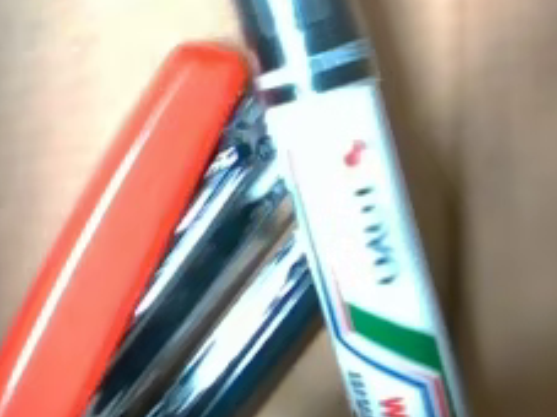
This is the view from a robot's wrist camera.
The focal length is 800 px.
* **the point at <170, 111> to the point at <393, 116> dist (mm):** 39
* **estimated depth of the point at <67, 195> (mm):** 131
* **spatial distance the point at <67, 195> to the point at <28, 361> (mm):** 30
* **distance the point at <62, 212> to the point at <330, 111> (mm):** 49
